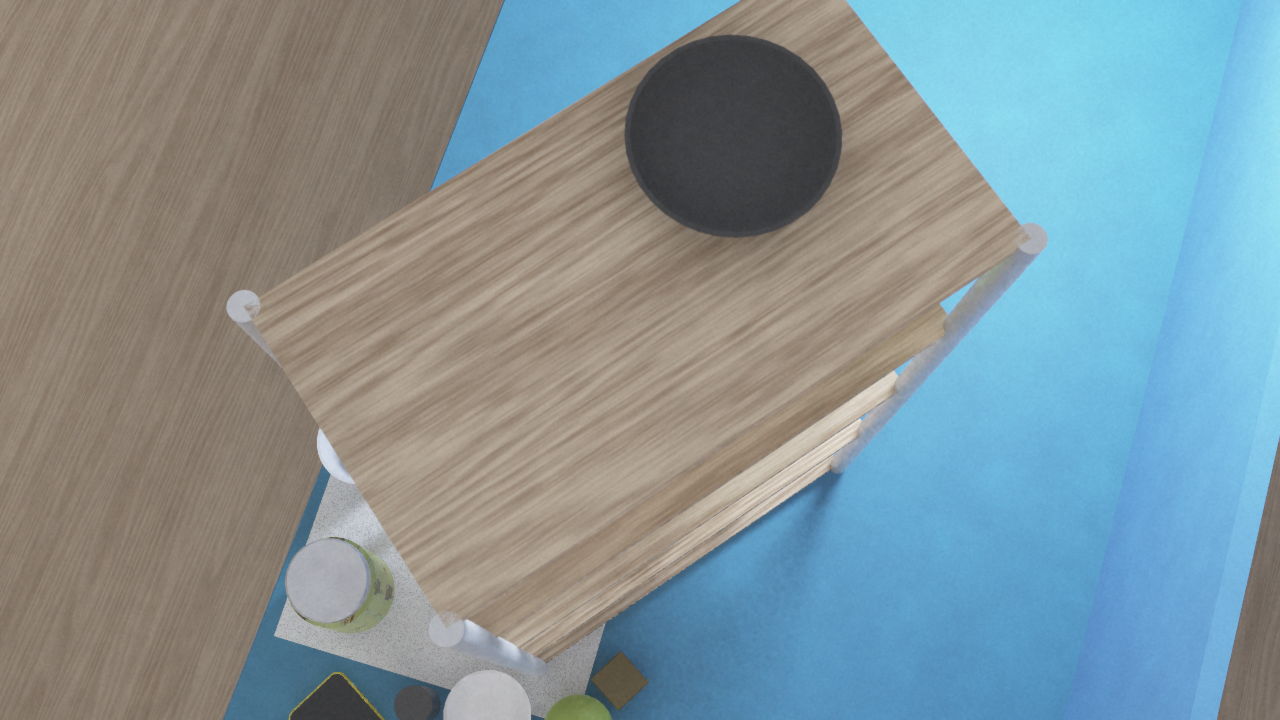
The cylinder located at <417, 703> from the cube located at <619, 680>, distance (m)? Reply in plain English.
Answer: The segment joining the cylinder located at <417, 703> and the cube located at <619, 680> has a length of 0.20 m.
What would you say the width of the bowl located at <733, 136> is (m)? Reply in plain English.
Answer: The width of the bowl located at <733, 136> is 0.12 m.
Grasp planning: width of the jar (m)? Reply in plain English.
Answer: The true width of the jar is 0.08 m.
